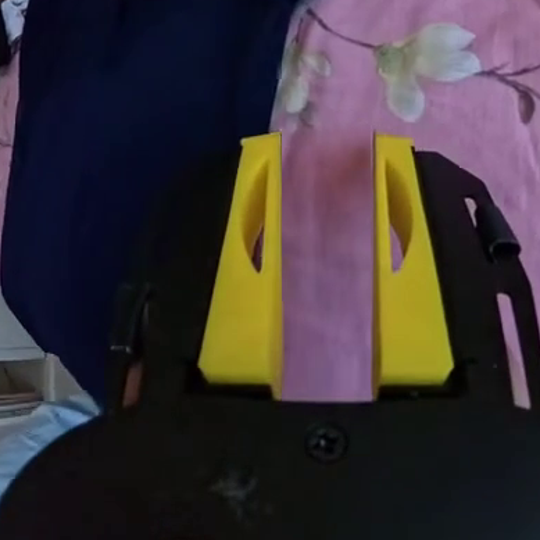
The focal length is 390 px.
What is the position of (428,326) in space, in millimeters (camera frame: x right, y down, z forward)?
(29, 12, 70)

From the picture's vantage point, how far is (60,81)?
33.0 centimetres

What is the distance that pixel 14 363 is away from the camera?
1.677m

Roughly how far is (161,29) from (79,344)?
10.47 inches

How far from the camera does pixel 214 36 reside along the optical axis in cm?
21.7

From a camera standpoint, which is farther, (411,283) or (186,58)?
(186,58)

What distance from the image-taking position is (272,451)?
55mm

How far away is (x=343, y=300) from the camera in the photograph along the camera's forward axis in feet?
0.568

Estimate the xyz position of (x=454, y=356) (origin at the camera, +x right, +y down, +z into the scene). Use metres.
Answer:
(0.032, 0.017, 0.066)

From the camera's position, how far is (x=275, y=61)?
18.4 cm

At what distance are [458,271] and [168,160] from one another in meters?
0.210

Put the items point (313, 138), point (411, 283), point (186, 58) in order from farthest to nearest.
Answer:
point (186, 58)
point (313, 138)
point (411, 283)

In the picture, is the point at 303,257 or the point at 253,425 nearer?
the point at 253,425

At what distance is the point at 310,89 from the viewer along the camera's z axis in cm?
17.6

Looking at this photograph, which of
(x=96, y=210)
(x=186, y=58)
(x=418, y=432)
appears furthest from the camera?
(x=96, y=210)

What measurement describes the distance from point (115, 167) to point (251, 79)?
0.137 metres

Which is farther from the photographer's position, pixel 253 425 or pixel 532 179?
pixel 532 179

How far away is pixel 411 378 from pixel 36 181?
0.401m

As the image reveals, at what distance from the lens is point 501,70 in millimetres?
122

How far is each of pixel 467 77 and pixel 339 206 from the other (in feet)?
0.260

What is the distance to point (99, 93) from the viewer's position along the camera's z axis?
0.292m

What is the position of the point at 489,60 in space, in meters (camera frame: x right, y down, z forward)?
(0.089, -0.081, 0.124)

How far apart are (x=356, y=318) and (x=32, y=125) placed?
39.0cm
